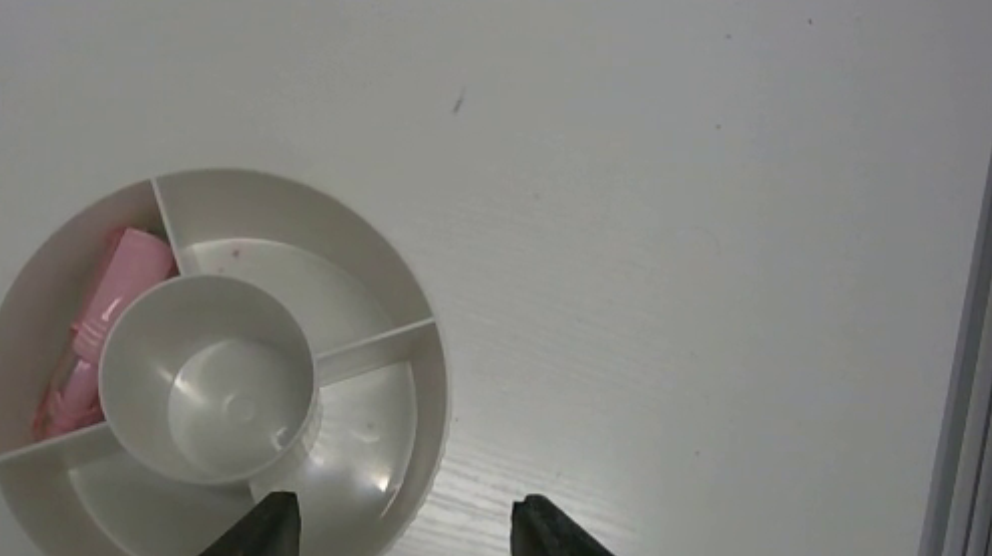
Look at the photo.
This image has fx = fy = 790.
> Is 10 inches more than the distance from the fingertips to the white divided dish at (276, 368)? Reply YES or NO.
YES
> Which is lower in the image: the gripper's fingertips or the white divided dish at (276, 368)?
the gripper's fingertips
